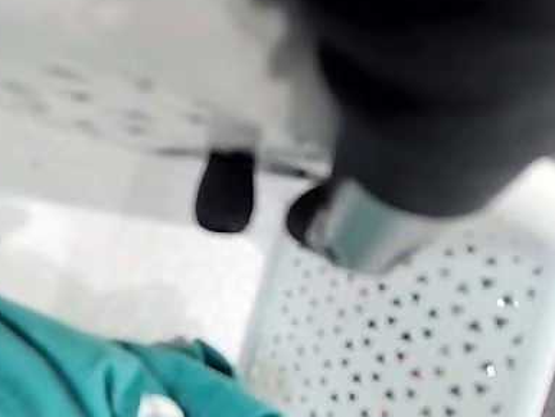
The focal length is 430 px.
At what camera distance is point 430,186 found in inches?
2.60

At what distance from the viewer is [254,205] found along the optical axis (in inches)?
4.76

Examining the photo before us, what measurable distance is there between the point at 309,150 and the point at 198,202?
4.7 centimetres

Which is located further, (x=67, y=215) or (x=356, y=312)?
(x=356, y=312)

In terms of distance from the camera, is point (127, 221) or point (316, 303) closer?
point (127, 221)

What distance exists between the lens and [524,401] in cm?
21.5

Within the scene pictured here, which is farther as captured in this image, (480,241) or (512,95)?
(480,241)

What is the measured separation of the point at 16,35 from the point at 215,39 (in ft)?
0.09

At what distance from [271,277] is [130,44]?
24.4cm

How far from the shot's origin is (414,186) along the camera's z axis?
2.64 inches

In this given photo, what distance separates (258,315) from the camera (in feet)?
0.96

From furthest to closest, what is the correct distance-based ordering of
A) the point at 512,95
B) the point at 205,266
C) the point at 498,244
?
the point at 205,266, the point at 498,244, the point at 512,95

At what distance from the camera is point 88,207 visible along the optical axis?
0.649ft

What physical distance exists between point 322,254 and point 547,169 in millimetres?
117

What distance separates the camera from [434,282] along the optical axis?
0.786ft

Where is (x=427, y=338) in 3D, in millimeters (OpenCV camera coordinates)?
(75, 65, 239)

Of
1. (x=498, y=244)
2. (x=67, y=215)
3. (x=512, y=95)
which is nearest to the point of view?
(x=512, y=95)

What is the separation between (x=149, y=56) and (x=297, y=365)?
24.8cm

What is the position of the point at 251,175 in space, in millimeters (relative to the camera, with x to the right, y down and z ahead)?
(-7, -9, 119)

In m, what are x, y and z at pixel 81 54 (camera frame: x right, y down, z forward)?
(-0.028, -0.022, 0.058)

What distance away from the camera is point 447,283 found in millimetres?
236

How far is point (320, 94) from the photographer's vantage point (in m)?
0.07
